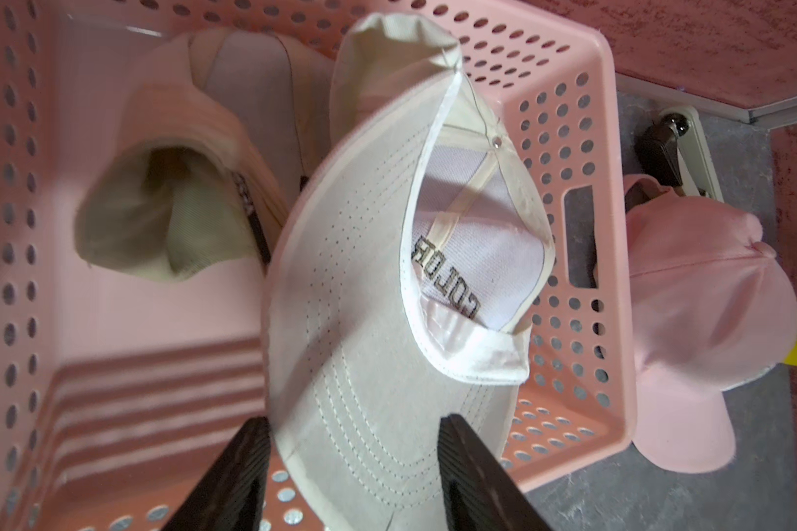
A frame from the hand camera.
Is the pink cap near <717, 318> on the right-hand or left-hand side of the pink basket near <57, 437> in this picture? Right.
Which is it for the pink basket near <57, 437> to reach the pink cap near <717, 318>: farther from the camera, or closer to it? Farther.
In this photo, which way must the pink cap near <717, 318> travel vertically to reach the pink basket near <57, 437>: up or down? Down.
